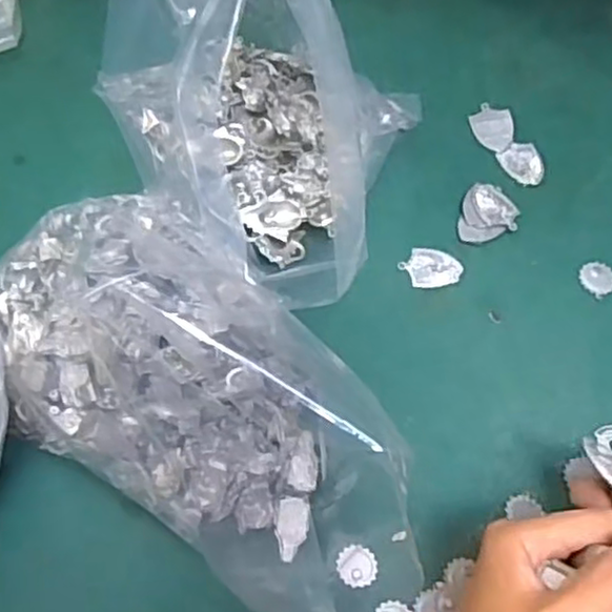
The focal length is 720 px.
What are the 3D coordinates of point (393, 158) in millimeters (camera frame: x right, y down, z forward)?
(54, -95, 491)

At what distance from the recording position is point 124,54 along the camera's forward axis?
0.493m

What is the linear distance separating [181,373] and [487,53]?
33.5cm

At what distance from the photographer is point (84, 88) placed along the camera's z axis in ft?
1.565

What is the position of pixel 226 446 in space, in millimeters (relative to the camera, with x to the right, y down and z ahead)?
(-39, 68, 344)

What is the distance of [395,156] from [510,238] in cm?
9.0

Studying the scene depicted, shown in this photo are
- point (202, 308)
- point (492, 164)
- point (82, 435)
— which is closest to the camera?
point (82, 435)

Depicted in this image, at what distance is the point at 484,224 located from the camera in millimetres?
470

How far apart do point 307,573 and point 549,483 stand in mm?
149

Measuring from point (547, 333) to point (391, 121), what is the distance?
0.162 meters

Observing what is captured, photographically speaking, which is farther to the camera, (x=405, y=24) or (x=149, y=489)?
(x=405, y=24)

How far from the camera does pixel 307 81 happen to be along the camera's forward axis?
1.538 ft

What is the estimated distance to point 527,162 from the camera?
49.7 cm

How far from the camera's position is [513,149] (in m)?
0.499

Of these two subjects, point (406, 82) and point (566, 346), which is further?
point (406, 82)

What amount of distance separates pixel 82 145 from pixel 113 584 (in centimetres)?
27.8

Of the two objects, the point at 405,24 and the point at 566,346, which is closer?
the point at 566,346

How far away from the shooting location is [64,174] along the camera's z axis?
460mm

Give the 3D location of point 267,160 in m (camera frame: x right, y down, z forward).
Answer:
(-0.025, -0.086, 0.438)

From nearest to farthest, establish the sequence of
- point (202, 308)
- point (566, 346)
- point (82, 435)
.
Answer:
point (82, 435) < point (202, 308) < point (566, 346)

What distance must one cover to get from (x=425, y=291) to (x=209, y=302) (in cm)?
15.7

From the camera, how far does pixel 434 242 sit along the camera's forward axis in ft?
1.528

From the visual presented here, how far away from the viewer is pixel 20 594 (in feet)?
1.145
